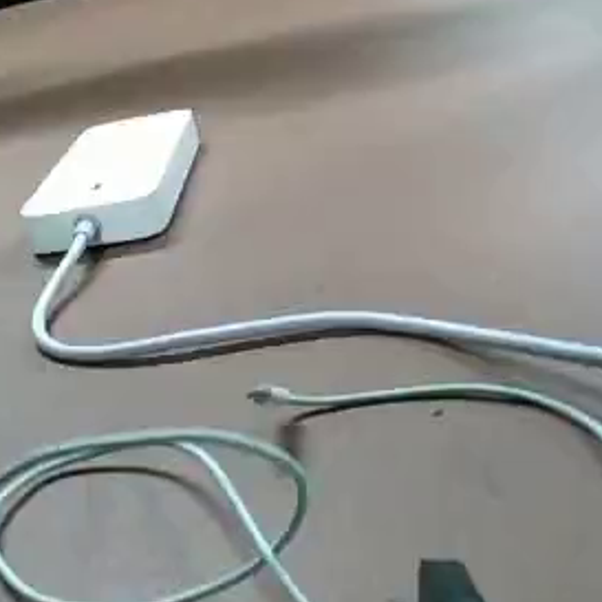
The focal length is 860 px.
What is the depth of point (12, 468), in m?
0.34
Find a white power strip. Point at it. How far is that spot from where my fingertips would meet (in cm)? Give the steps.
Where the fingertips would meet: at (174, 569), depth ≈ 15.6 cm
White power strip: at (122, 173), depth ≈ 54.2 cm
Forward = object depth − fingertip depth = 54.2 − 15.6 = 38.6 cm
Right of the fingertips ≈ -5.4 cm
Down from the fingertips ≈ -11.6 cm
Straight-line distance = √(forward² + right² + down²) = √(38.6² + (-5.4)² + (-11.6)²) = 40.7 cm
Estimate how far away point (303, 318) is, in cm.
37.5
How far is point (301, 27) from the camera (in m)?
0.96
